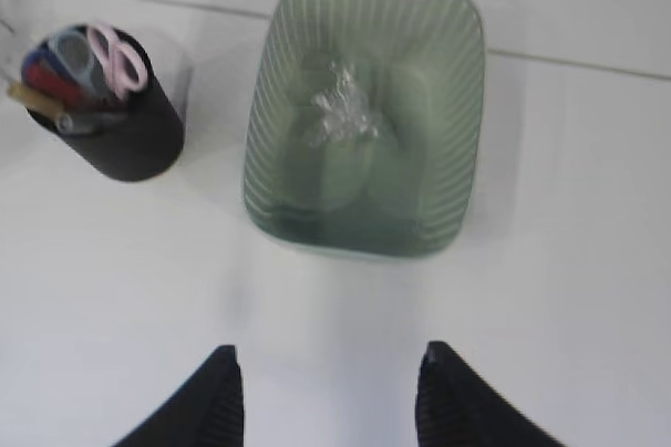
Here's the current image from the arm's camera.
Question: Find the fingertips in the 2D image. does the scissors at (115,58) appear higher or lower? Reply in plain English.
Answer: The scissors at (115,58) is higher in the 2D image.

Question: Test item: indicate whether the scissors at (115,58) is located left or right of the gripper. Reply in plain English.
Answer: To line up with the scissors at (115,58), the gripper must shift left.

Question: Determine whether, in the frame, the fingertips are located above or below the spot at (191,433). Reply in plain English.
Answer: In the frame, the fingertips are above the spot at (191,433).

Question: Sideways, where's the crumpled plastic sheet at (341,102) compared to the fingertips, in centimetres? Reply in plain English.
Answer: With respect to the gripper tips, the lateral displacement of the crumpled plastic sheet at (341,102) is 1.8 cm right.

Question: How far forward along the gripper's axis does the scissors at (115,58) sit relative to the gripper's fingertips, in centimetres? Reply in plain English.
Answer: Ignoring sideways offset, the scissors at (115,58) is ahead of the fingertips along the approach axis by 27.6 cm.

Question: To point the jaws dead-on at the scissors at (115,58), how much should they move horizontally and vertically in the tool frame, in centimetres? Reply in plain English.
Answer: In gripper coordinates, pointing the fingers straight at the scissors at (115,58) calls for a shift of 13.2 cm left and 3.7 cm up.

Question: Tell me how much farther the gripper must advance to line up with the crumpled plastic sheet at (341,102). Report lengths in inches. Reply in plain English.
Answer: Projected onto the approach axis, the distance from the fingertips to the crumpled plastic sheet at (341,102) comes to 14.4 in.

